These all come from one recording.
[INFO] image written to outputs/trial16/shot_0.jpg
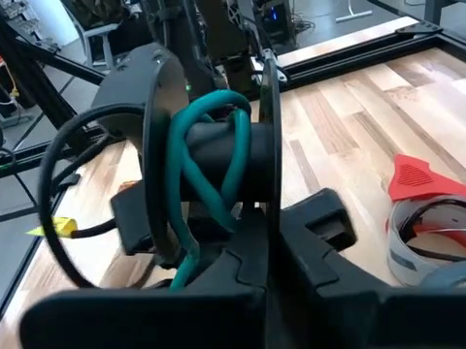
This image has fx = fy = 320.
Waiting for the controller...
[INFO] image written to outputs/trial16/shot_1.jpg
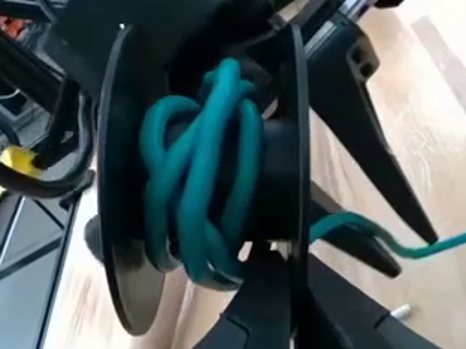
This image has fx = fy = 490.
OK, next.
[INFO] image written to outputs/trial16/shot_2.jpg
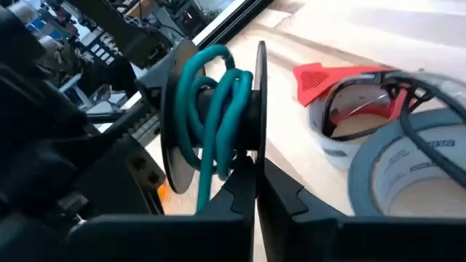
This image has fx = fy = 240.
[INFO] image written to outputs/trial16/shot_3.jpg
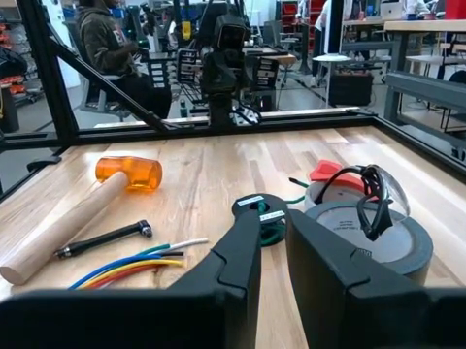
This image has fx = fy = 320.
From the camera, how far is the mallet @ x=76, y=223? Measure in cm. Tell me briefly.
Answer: The scene depth at the mallet @ x=76, y=223 is 39.3 centimeters.
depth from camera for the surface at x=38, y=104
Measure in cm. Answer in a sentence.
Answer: The surface at x=38, y=104 appears at a camera distance of 453.8 centimeters.
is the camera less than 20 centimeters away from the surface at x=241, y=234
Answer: Yes.
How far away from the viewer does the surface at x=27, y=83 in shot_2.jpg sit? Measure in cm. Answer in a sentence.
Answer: The distance from the camera to the surface at x=27, y=83 in shot_2.jpg is 9.8 centimeters.
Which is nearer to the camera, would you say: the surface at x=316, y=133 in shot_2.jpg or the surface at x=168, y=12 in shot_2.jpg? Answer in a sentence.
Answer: Of the surface at x=168, y=12 in shot_2.jpg and the surface at x=316, y=133 in shot_2.jpg, the one nearer the lens is the surface at x=316, y=133 in shot_2.jpg.
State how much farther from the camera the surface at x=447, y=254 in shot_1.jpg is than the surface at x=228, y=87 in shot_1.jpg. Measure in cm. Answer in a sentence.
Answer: The front-to-back separation from the surface at x=228, y=87 in shot_1.jpg back to the surface at x=447, y=254 in shot_1.jpg is 14.6 centimeters.
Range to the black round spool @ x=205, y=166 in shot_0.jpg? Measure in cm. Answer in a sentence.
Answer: Seen from the camera, the black round spool @ x=205, y=166 in shot_0.jpg lies at a depth of 11.3 centimeters.
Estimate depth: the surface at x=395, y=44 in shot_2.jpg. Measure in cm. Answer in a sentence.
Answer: Judging by eye, the surface at x=395, y=44 in shot_2.jpg is 28.5 centimeters from the camera.
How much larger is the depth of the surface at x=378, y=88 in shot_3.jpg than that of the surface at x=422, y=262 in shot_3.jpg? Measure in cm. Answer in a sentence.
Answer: Depth-wise, the surface at x=378, y=88 in shot_3.jpg exceeds the surface at x=422, y=262 in shot_3.jpg by 403.6 centimeters.
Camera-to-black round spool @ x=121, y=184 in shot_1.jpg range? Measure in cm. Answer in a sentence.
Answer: Along the camera's viewing axis, the black round spool @ x=121, y=184 in shot_1.jpg is 10.3 centimeters out.
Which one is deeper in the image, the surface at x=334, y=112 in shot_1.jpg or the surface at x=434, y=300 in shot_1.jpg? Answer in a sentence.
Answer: Of the surface at x=434, y=300 in shot_1.jpg and the surface at x=334, y=112 in shot_1.jpg, the more remote from the camera is the surface at x=434, y=300 in shot_1.jpg.
